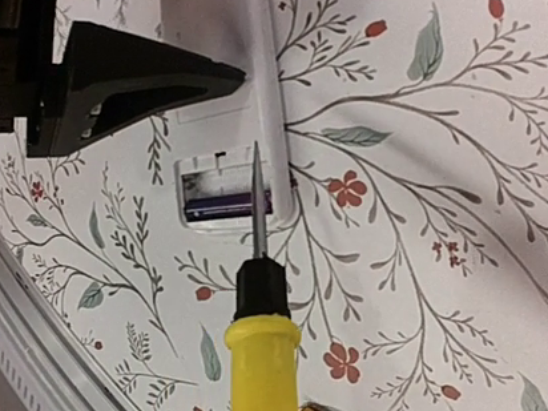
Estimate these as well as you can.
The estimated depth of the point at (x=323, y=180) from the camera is 186 mm.
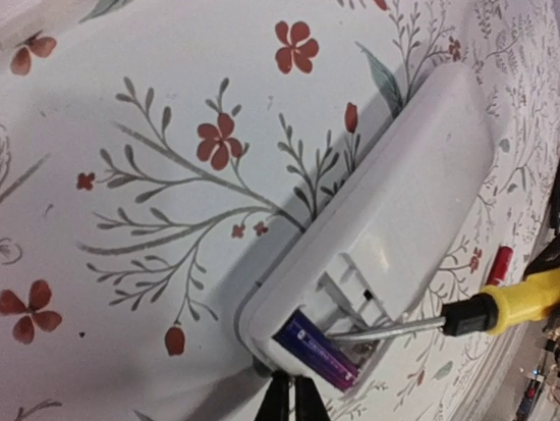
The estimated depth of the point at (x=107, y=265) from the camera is 68 mm.
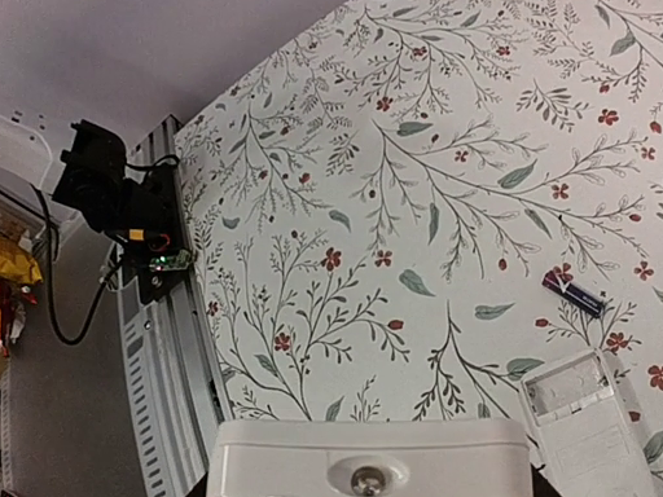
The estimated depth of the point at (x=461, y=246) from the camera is 303 mm.
